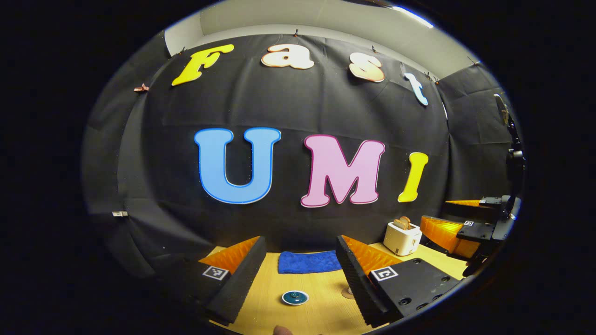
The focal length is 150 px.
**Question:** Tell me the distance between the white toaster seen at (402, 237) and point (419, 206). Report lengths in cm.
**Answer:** 26.5 cm

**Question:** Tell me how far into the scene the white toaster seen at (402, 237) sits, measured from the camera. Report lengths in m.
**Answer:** 0.505 m

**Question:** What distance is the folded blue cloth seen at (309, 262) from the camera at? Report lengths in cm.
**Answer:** 53.6 cm

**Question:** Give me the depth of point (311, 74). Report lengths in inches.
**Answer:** 20.6 in

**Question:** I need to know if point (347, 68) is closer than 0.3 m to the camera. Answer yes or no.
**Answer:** No

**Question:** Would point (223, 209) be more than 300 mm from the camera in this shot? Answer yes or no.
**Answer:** Yes

